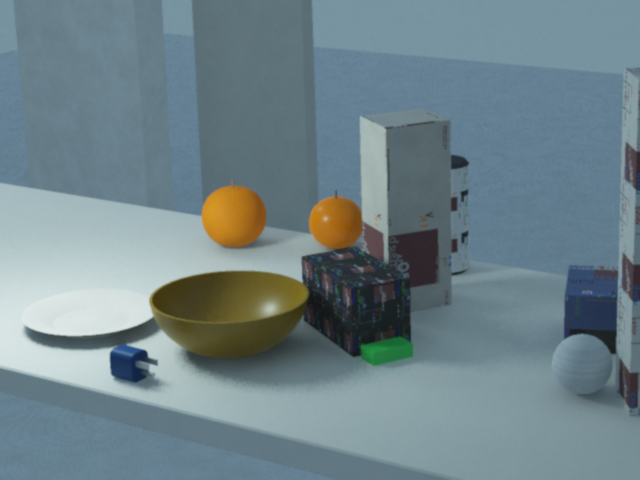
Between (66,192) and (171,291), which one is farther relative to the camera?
(66,192)

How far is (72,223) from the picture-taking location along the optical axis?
2.117 metres

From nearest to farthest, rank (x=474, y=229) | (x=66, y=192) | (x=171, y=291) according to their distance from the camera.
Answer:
(x=171, y=291) → (x=66, y=192) → (x=474, y=229)

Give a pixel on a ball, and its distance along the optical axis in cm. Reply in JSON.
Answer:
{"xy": [582, 364], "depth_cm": 148.6}

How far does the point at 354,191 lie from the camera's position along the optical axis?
4837 millimetres

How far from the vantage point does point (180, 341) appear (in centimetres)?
160.8

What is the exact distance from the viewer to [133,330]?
172.1cm

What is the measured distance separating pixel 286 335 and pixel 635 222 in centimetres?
39.6

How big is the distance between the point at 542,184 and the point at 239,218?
9.837ft

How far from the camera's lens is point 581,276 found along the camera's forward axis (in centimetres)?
165.6

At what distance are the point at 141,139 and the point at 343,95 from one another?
7.933 ft

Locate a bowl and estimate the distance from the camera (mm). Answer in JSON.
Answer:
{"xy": [229, 305], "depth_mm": 1722}

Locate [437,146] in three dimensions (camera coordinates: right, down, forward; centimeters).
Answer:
(12.6, -10.0, 170.8)

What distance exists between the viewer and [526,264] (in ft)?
13.514

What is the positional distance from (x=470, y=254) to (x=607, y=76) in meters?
2.357

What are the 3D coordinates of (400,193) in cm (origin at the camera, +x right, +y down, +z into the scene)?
(8.6, -5.0, 170.5)

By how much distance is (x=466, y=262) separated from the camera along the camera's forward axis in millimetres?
1867

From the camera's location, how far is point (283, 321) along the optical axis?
1.598 m

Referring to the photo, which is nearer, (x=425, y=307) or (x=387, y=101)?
(x=425, y=307)
